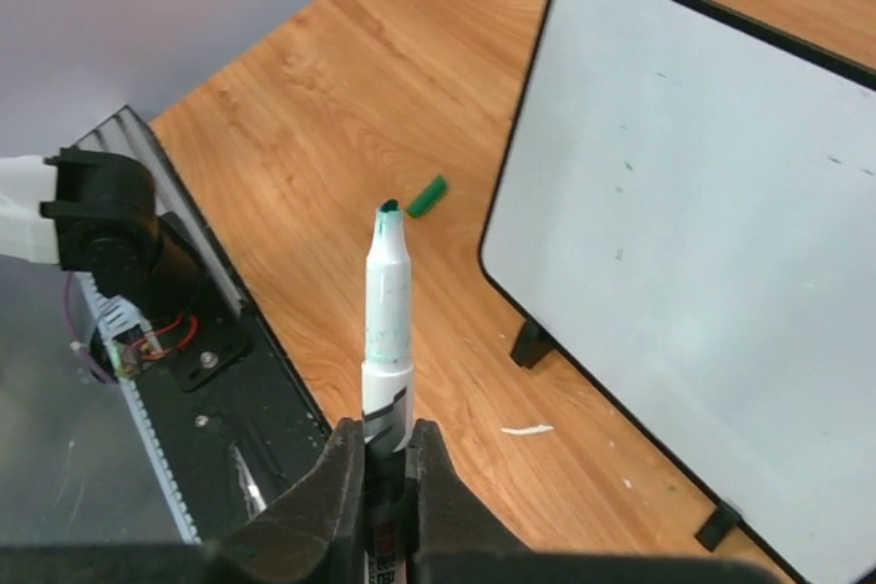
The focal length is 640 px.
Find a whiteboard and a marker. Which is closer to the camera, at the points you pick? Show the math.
Whiteboard: at (767, 242), depth ~ 27.7 cm
Marker: at (388, 283), depth ~ 11.2 cm
Comparison: 11.2 < 27.7
Closer: marker
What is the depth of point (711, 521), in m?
0.340
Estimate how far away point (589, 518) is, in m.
0.386
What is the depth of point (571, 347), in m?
0.395
